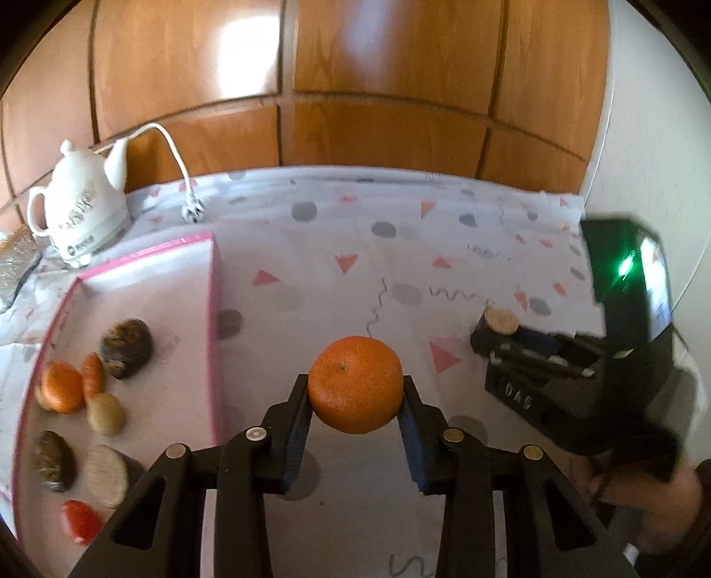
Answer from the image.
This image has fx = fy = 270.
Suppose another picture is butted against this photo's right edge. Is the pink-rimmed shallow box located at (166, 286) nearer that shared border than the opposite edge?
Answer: no
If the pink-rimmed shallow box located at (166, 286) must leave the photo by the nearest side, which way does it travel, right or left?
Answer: left
